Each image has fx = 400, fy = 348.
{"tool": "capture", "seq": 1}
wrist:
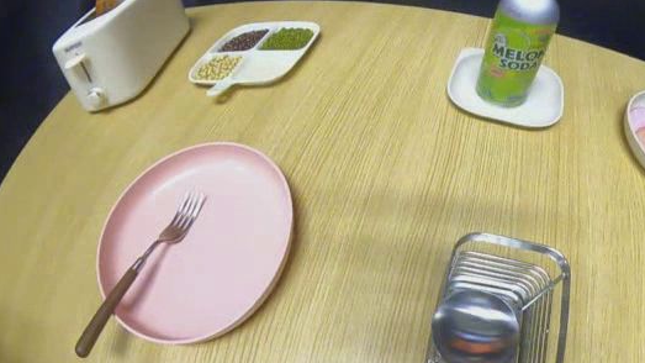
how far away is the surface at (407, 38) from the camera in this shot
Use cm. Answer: 52.9 centimeters.
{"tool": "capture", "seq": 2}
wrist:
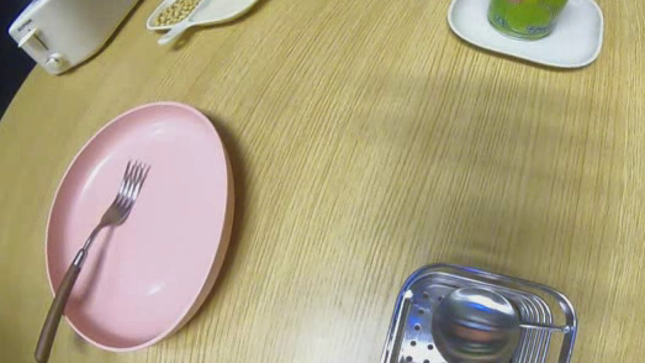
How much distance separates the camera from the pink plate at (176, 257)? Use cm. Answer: 28.9 centimeters.
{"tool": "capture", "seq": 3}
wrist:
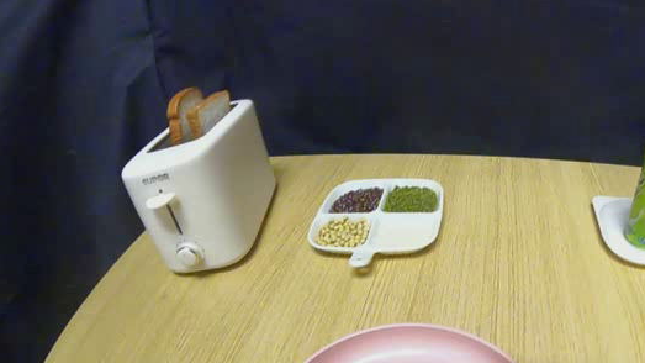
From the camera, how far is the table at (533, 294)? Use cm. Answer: 32.7 centimeters.
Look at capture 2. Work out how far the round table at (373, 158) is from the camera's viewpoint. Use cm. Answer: 28.7 centimeters.
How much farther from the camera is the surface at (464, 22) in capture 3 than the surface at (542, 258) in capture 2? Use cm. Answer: 38.4 centimeters.
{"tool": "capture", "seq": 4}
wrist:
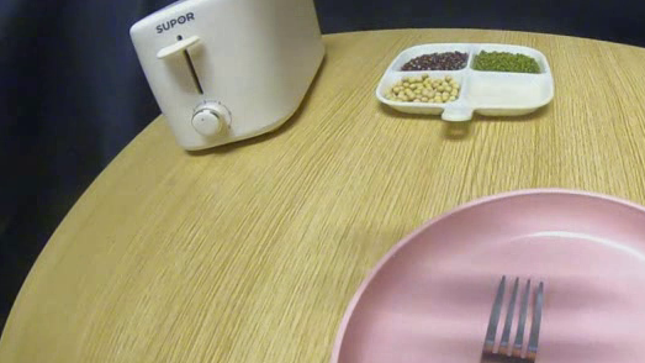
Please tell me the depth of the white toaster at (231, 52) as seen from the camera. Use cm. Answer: 29.9 centimeters.
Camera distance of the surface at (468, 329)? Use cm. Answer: 16.0 centimeters.
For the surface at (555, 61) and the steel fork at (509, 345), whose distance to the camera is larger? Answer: The surface at (555, 61).
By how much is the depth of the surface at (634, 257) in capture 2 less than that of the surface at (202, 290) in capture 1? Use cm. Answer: 11.9 centimeters.
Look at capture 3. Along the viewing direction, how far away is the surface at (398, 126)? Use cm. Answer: 76.5 centimeters.
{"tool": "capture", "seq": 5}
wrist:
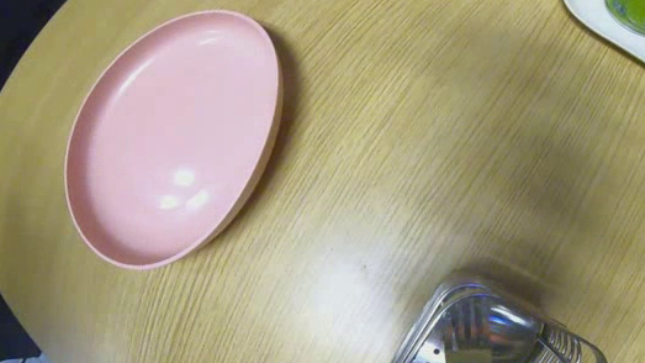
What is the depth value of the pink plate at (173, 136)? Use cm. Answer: 29.8 centimeters.
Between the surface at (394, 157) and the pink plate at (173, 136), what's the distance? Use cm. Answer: 17.1 centimeters.
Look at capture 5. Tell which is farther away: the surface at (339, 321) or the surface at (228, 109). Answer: The surface at (228, 109).
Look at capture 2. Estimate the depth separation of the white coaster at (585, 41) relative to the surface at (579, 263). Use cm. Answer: 6.7 centimeters.
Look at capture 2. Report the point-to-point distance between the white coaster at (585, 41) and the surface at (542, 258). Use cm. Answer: 23.2 centimeters.
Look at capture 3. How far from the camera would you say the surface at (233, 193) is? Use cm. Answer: 46.0 centimeters.
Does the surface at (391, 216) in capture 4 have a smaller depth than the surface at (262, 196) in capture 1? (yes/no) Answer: Yes.
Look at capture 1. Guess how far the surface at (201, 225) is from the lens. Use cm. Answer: 37.0 centimeters.
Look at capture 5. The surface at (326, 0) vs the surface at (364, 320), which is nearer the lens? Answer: The surface at (364, 320).
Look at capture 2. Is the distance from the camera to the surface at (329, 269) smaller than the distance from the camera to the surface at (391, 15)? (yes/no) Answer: Yes.
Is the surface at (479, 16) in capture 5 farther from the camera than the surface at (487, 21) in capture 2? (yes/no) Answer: No.
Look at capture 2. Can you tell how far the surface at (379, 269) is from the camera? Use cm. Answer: 25.3 centimeters.
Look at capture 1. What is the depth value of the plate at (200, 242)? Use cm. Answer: 36.0 centimeters.
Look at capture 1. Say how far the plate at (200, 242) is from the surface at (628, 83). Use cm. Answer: 57.7 centimeters.
